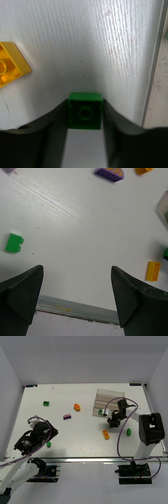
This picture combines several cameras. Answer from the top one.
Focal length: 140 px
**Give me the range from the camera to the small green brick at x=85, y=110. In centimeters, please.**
around 13 centimetres

